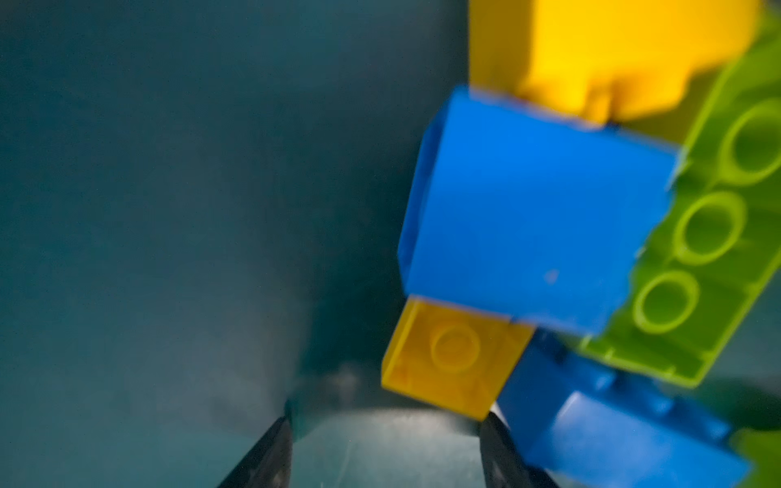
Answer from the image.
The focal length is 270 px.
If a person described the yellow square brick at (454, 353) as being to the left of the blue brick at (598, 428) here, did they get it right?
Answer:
Yes.
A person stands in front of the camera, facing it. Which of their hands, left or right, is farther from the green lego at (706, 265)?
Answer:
Right.
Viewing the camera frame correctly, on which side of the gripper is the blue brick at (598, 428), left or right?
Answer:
Right.
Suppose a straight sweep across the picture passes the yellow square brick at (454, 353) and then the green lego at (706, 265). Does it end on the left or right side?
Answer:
Right.
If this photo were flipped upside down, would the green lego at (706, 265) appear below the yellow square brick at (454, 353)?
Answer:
Yes.
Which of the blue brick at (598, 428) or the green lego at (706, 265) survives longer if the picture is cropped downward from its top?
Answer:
The blue brick.
